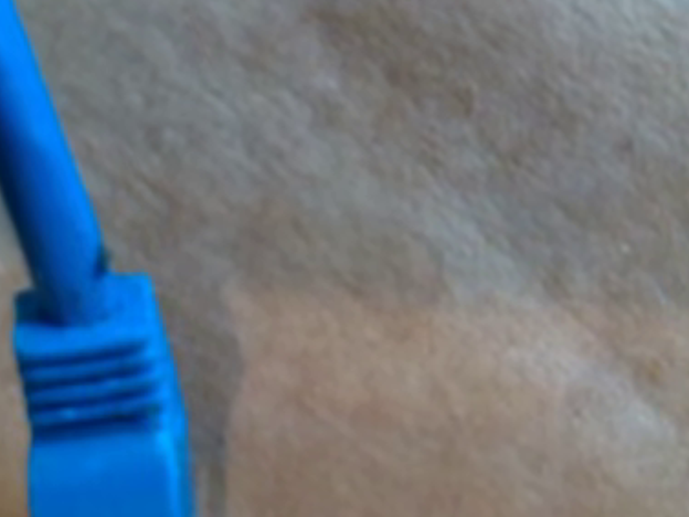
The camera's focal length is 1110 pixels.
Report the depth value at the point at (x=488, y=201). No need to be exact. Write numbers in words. Eleven centimetres
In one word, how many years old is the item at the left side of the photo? Unknown
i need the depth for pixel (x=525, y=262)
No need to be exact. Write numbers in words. Eleven centimetres
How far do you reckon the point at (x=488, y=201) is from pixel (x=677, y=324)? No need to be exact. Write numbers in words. Two centimetres
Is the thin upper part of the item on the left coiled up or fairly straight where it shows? Fairly straight
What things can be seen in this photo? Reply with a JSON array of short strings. ["blue cable with a ridged connector", "brownish textured surface"]
